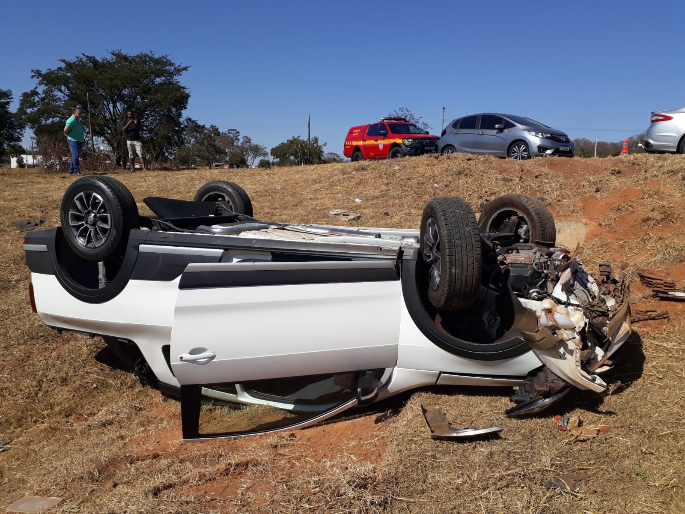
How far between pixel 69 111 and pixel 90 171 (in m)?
19.4

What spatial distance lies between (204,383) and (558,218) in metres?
7.42

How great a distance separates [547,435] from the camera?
3.13m

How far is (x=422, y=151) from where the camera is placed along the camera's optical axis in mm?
15961

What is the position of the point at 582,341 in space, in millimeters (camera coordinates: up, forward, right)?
(-564, 3324, 1604)

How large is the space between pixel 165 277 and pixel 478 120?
1214 centimetres

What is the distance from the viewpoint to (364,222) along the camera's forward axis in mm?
9625

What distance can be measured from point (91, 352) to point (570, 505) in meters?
4.33

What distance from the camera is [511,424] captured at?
3236 mm

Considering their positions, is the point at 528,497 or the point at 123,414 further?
the point at 123,414

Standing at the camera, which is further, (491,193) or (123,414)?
(491,193)

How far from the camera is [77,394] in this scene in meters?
4.20

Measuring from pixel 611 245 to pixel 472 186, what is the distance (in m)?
3.81

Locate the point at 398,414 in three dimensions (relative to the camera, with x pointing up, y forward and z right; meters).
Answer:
(-1.08, 3.42, 0.39)

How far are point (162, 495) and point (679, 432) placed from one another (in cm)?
309

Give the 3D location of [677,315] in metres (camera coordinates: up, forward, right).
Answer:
(-0.58, 4.98, 3.35)

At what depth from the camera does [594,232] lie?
313 inches

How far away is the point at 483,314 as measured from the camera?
374 centimetres

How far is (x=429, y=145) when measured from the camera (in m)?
16.0

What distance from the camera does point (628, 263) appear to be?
674 cm

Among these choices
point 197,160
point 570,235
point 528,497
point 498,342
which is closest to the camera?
point 528,497

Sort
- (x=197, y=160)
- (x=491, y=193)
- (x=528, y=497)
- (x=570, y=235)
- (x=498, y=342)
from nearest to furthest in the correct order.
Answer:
(x=528, y=497) → (x=498, y=342) → (x=570, y=235) → (x=491, y=193) → (x=197, y=160)

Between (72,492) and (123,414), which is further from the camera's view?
(123,414)
